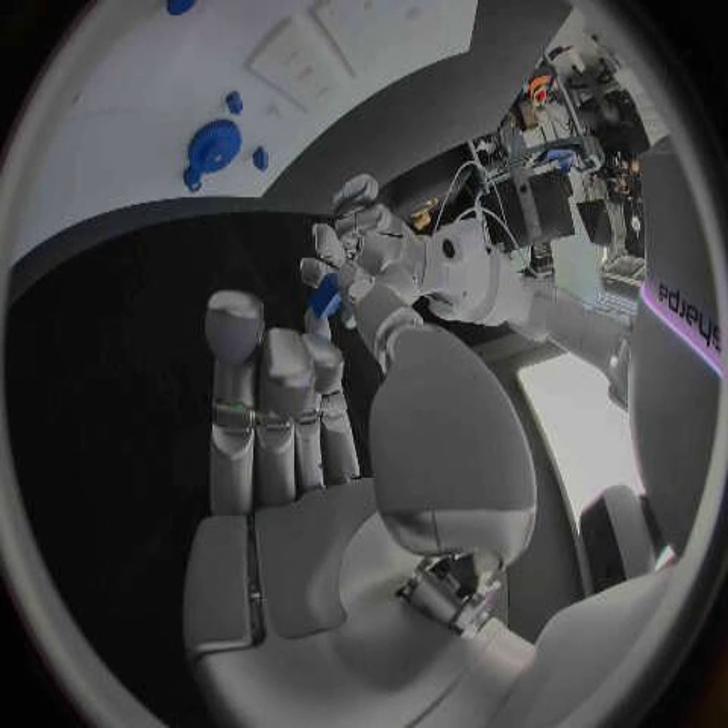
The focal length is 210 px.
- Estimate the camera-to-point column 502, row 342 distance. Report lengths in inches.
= 89.3
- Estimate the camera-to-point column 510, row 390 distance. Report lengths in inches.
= 68.5
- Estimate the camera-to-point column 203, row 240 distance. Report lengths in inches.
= 20.6
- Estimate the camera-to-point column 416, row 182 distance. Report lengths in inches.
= 44.0
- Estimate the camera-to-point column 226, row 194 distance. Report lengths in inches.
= 9.1
